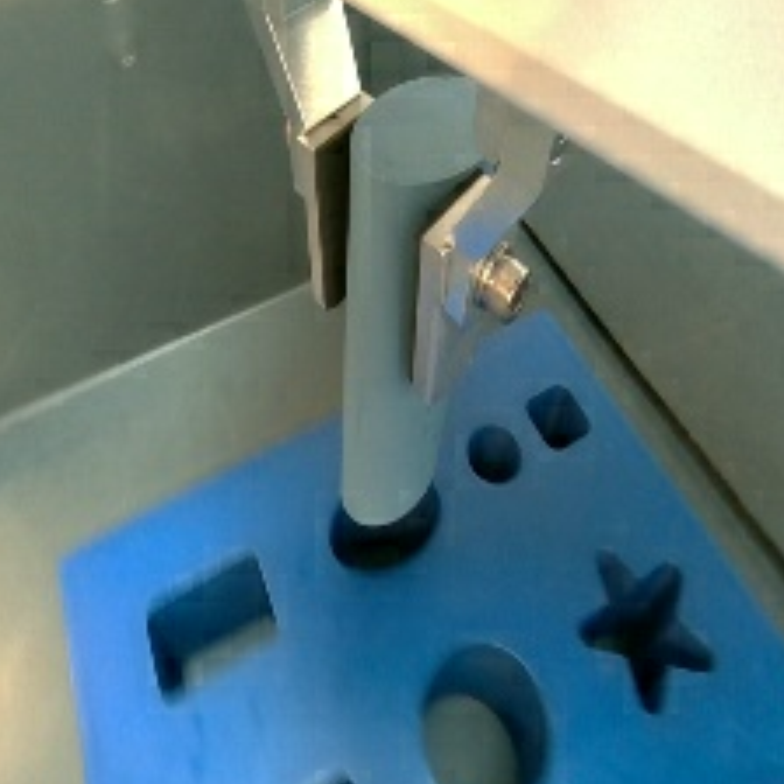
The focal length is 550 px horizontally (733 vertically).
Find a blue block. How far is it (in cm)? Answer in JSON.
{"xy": [190, 775], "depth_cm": 17.6}
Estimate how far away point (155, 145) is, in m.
0.278
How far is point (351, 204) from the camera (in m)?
0.131
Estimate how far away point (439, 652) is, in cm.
19.3
